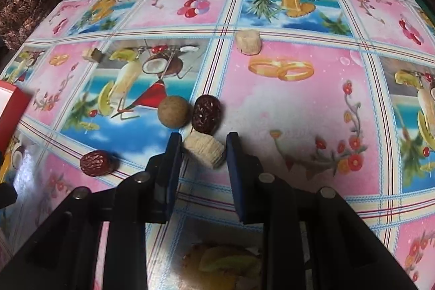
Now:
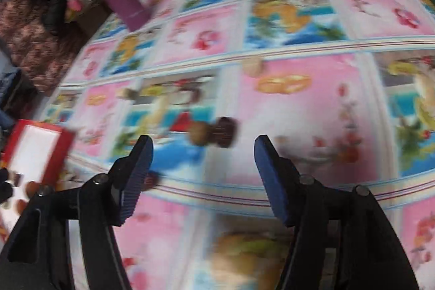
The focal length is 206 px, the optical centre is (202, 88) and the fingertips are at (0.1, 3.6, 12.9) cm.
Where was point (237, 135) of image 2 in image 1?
[220, 120]
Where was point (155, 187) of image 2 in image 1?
[113, 173]
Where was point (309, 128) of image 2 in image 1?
[309, 125]
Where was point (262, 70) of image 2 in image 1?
[257, 49]
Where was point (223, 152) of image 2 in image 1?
[201, 140]
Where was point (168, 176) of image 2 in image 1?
[129, 161]
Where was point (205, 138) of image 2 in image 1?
[180, 119]
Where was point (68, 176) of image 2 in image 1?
[17, 145]
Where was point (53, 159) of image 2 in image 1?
[4, 124]
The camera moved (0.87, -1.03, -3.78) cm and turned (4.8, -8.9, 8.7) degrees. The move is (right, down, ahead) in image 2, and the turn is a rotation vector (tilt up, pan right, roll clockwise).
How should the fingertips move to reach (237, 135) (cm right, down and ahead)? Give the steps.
In image 1: (220, 120)
Lens distortion: small
Without the rotation = (220, 120) rotated by (-4.8, 8.9, -8.7) degrees = (260, 133)
Disparity in x = 260 - 237 = 23 px
Pixels from centre = 260 - 202 = 58 px
Depth = (focal length × move right - pixels from centre × move ahead) / disparity = (206 × 0.87 - 58 × (-3.78)) / 23 = (179.22 - (-219.24)) / 23 = 398.46 / 23 = 17.3 cm
Right of the camera = (x - centre x) × depth / focal length = (237 - 202) × 17.3 / 206 = 2.9 cm
Down from the camera = (y - centre y) × depth / focal length = (135 - 88) × 17.3 / 206 = 3.9 cm
From the fingertips = (right, down, depth) - fingertips = (2.9, 3.9, 17.3) - (0.1, 3.6, 12.9) = (2.8, 0.3, 4.4) cm
Between the fingers? no
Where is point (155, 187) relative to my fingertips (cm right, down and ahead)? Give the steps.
In image 1: (113, 173)
Lens distortion: large, but it has little effect on this depth
Without the rotation = (113, 173) rotated by (-4.8, 8.9, -8.7) degrees = (161, 199)
Disparity in y = 199 - 187 = 12 px
Pixels from centre = 199 - 88 = 111 px
Depth = (focal length × move down - pixels from centre × move ahead) / disparity = (206 × (-1.03) - 111 × (-3.78)) / 12 = (-212.18 - (-419.58)) / 12 = 207.4 / 12 = 17.3 cm
Right of the camera ≈ -4.4 cm
Down from the camera ≈ 9.2 cm
From the fingertips = (right, down, depth) - fingertips = (-4.4, 9.2, 17.3) - (0.1, 3.6, 12.9) = (-4.5, 5.6, 4.4) cm
Between the fingers? no
